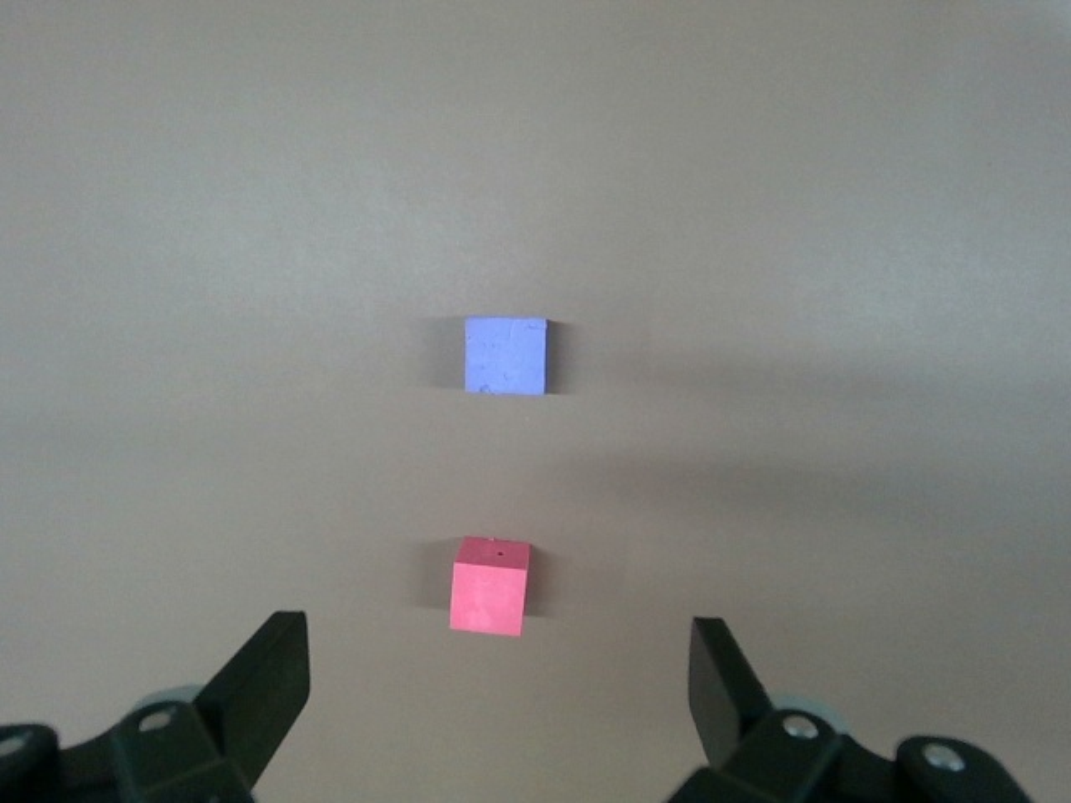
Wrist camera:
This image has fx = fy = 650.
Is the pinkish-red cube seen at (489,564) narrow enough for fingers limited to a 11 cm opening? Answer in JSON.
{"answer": true}
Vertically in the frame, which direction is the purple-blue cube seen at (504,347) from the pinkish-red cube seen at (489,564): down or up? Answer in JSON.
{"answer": "up"}
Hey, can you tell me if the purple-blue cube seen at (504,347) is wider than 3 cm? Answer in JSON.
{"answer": true}
